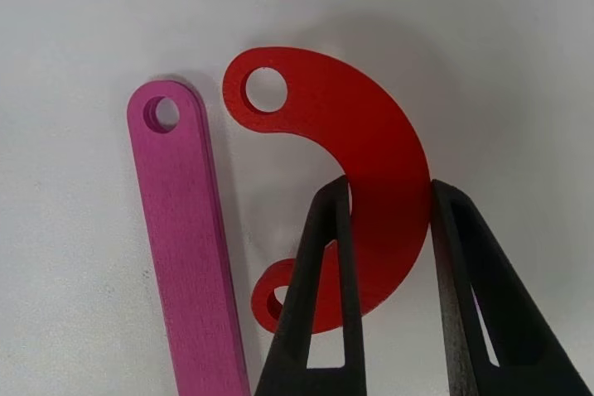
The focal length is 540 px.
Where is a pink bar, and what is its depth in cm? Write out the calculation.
Pixel: (184, 258)
Endpoints: (160, 298), (232, 285)
Apparent span = √((232 − 160)² + (298 − 285)²) = 73 px
Real span ≈ 2.0 cm
Distance from the camera = focal length × real span / apparent span = 540 × 2.0 / 73 = 14.8 cm
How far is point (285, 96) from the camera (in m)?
0.137
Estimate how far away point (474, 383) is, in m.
0.078
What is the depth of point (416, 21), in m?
0.134
